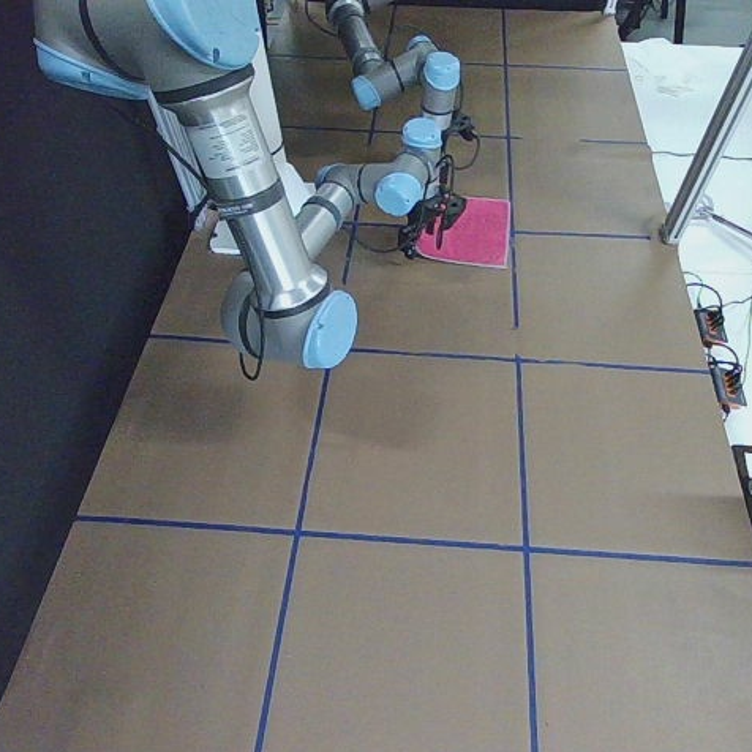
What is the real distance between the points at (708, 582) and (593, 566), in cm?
19.1
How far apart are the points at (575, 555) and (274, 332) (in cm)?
63.1
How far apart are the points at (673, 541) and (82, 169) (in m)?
1.287
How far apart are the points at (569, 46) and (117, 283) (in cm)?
166.6
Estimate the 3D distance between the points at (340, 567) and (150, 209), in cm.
99.8
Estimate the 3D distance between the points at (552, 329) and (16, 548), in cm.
112.6
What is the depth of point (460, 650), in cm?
91.3
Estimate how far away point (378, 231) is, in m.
1.458
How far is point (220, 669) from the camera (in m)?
0.897
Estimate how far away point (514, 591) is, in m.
0.964
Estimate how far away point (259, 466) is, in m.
1.091
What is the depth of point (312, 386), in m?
1.196
